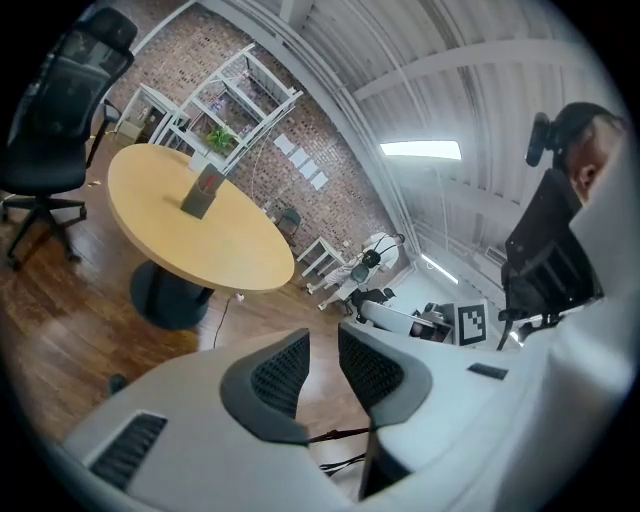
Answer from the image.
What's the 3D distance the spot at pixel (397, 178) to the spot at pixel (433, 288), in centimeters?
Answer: The spot at pixel (397, 178) and the spot at pixel (433, 288) sit about 303.6 centimeters from each other.
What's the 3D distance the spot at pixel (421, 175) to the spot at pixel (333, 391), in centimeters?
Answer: The spot at pixel (421, 175) and the spot at pixel (333, 391) sit about 298.5 centimeters from each other.
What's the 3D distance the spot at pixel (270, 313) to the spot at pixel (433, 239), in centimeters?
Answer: The spot at pixel (270, 313) and the spot at pixel (433, 239) sit about 331.6 centimeters from each other.
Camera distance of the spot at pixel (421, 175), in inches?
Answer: Along the camera's viewing axis, the spot at pixel (421, 175) is 76.2 inches out.
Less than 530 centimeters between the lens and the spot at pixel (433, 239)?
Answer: Yep
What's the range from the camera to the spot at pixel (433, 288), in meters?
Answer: The spot at pixel (433, 288) is at a depth of 3.487 meters.
